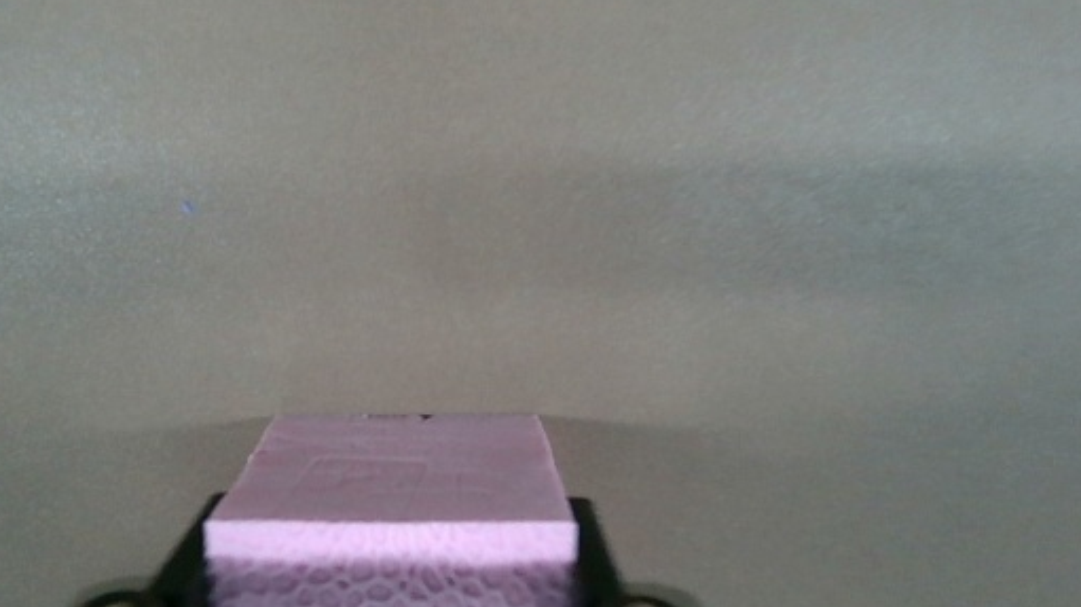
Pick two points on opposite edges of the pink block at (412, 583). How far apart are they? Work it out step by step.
Actual size ≈ 5.7 cm
Opposite edges: (210, 583), (576, 583)
Apparent size = 576 - 210 = 366 px
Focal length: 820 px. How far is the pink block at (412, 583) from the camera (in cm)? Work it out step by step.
Distance from the camera = focal length · actual size / apparent size = 820 · 5.7 / 366 = 12.8 cm
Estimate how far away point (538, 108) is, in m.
0.18
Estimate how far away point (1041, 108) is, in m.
0.18
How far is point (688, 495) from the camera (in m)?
0.19
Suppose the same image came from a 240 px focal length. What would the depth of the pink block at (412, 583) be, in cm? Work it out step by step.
Distance from the camera = focal length · actual size / apparent size = 240 · 5.7 / 366 = 3.7 cm
